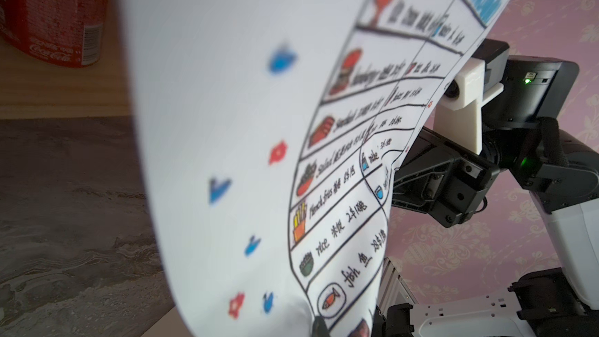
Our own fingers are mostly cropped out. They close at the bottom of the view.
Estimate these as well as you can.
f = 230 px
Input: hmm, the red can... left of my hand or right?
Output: left
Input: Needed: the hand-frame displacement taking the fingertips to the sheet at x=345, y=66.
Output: 0.8 centimeters right; 8.9 centimeters up; 0.2 centimeters back
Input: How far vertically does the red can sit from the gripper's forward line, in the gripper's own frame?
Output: 11.7 centimeters up
